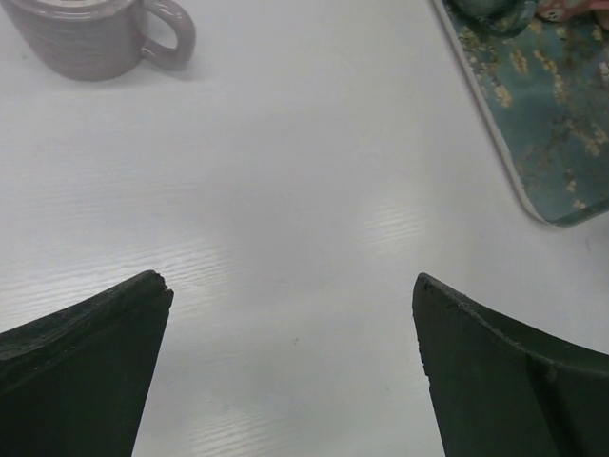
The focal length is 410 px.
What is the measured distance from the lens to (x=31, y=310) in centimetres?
28.5

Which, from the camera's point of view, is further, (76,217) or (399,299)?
(399,299)

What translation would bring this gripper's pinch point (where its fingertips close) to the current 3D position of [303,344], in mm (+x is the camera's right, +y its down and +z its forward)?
(5, 76, 186)

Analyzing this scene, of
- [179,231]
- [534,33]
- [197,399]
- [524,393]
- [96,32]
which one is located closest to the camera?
[524,393]

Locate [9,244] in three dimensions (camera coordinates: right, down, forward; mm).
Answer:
(-210, 11, 289)

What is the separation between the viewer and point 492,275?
1.325 feet

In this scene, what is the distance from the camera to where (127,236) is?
0.31 m

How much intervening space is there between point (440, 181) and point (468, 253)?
76 mm

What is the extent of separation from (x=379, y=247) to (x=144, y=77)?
0.25 metres

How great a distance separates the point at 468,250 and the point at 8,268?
0.39 metres

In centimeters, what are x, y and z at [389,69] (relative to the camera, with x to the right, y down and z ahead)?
(8.7, -16.2, 42.1)

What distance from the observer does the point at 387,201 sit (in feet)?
1.27

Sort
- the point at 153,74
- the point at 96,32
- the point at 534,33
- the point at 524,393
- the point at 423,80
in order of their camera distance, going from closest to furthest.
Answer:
the point at 524,393 → the point at 96,32 → the point at 153,74 → the point at 423,80 → the point at 534,33

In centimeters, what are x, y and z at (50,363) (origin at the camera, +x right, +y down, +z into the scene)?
(-5.0, 2.7, 8.0)

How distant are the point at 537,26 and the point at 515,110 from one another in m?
0.13

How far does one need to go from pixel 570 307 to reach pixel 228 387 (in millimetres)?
353

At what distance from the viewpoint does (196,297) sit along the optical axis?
31.9 cm

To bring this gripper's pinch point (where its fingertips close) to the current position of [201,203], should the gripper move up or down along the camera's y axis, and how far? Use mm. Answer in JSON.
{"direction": "up", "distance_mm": 39}

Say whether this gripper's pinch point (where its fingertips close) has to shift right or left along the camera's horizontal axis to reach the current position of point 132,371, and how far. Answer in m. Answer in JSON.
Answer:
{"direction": "left", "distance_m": 0.044}

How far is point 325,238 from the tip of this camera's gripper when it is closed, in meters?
0.21

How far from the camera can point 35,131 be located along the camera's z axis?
31.0 cm

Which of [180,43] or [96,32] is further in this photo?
[180,43]

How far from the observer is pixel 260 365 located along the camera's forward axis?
32.2cm

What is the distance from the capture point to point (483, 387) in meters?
0.09

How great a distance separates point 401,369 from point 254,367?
12.8 centimetres

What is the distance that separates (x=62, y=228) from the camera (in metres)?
0.30

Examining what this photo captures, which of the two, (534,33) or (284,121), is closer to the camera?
(284,121)
